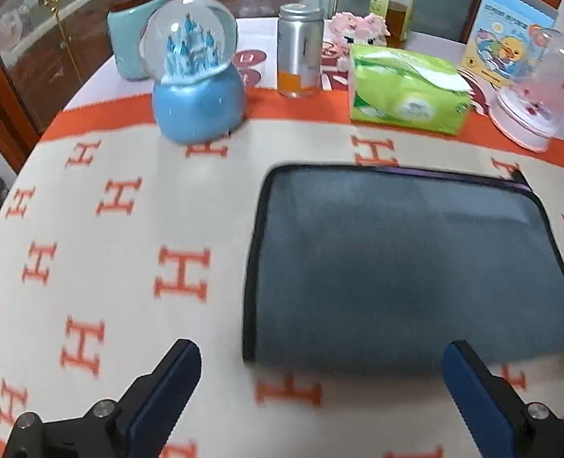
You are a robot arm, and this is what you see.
* **depth excess of the spot at x=56, y=159 over the spot at x=156, y=234:** 71mm
* **camera depth of the towel at x=402, y=264:** 232mm
* **range delta the spot at x=289, y=261 minus the spot at x=155, y=415:** 156mm
* **the tablecloth at x=79, y=238 or the spot at x=411, y=457 in front:** the spot at x=411, y=457
* **the spot at x=96, y=226 depth:** 276mm
* **the spot at x=310, y=356 camera distance:** 184mm
